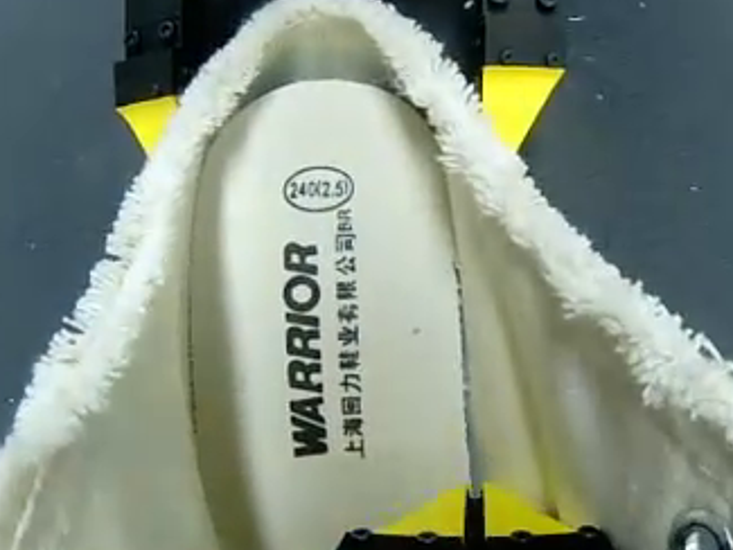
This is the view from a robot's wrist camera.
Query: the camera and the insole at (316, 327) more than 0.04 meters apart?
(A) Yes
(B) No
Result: (A)
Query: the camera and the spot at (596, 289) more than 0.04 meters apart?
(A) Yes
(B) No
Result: (A)
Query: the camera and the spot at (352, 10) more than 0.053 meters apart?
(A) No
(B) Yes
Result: (B)
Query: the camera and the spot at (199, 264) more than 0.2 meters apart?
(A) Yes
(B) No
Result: (B)
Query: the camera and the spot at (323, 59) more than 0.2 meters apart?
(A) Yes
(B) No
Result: (B)
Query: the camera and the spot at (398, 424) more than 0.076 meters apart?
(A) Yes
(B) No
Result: (A)
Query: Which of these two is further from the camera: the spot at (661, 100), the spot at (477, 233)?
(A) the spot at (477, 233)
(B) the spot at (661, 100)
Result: (B)
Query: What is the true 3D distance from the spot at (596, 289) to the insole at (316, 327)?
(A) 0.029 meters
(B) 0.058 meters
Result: (B)
